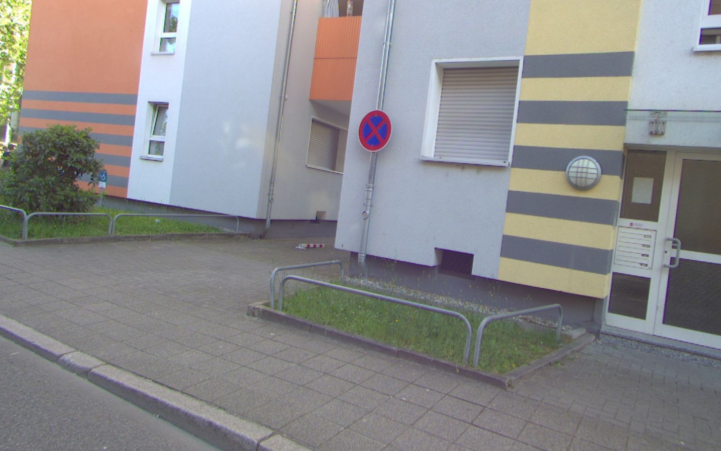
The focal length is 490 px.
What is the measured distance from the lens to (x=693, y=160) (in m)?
5.54

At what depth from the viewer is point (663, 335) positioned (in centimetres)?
569

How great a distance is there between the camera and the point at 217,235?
11309mm

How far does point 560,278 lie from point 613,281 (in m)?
0.72

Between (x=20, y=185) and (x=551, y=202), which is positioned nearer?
(x=551, y=202)

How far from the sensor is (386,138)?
697 cm

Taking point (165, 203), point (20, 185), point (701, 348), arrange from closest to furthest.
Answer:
point (701, 348)
point (20, 185)
point (165, 203)

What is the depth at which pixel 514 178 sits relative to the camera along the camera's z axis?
6.20 meters

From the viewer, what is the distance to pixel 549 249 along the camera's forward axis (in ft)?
19.5

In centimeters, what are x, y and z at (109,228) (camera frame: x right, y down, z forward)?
(-471, 5, 942)

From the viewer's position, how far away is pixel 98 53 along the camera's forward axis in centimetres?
1461

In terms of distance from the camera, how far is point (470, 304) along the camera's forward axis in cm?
644

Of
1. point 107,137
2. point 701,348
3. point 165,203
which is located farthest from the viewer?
point 107,137

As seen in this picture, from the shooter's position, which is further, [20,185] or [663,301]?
[20,185]

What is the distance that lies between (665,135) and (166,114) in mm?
12593

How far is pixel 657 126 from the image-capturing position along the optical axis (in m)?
5.32

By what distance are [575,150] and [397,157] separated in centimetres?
241

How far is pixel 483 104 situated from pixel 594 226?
86.3 inches

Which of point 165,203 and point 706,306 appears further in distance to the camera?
point 165,203

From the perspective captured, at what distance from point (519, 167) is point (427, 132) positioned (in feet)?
4.60

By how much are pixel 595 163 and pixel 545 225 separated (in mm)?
900

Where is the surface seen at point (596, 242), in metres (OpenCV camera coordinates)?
(2.78, 0.19, 5.68)

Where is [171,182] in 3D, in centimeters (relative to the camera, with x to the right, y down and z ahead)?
(-503, -111, 1328)
